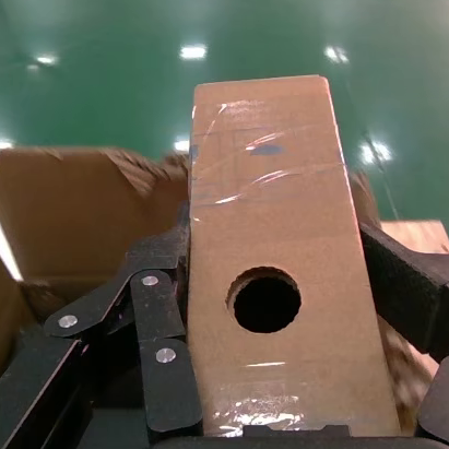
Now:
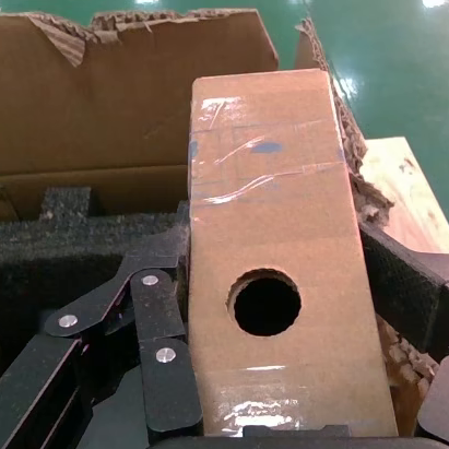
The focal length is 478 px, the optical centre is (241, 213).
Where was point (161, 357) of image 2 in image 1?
on the gripper
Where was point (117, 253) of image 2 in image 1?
hidden
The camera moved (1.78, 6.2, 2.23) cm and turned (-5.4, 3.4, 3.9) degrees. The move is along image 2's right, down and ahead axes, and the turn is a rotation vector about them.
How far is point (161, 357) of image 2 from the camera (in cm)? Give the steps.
Same point in image 1: it moves with the camera, so can't triangulate
Estimated depth ≈ 9.2 cm
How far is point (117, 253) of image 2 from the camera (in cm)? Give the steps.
Same point in image 1: hidden, so can't triangulate
Estimated depth ≈ 37.2 cm
